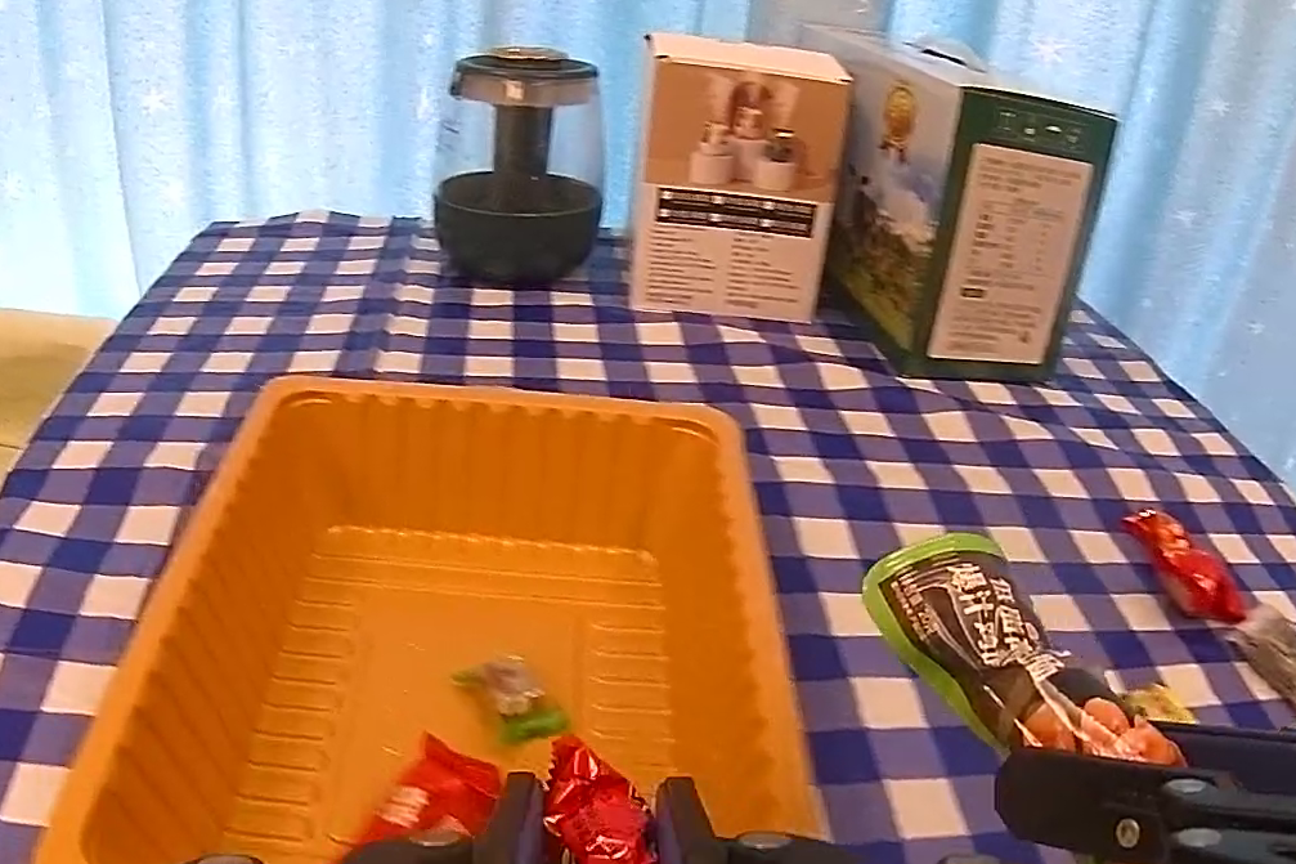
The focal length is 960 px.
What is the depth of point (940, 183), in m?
0.540
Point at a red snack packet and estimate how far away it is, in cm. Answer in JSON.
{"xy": [599, 826], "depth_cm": 13.9}
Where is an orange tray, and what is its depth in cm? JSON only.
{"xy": [376, 541], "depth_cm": 43.7}
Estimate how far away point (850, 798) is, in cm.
34.7
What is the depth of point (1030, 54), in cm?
73.4
